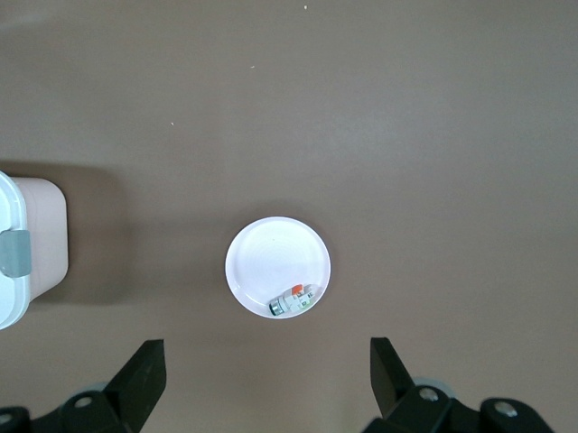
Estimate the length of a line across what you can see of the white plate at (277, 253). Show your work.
True size ≈ 18.4 cm
Opposite edges: (226, 267), (330, 267)
Apparent size = 330 - 226 = 104 px
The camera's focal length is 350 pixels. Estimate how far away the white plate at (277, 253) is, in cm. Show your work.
Distance from the camera = focal length × true size / apparent size = 350 × 18.4 / 104 = 61.9 cm
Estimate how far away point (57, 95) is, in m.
0.598
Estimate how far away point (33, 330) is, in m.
0.655
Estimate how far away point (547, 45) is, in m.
0.575
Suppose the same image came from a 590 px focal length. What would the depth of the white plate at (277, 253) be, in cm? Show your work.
Distance from the camera = focal length × true size / apparent size = 590 × 18.4 / 104 = 104.4 cm
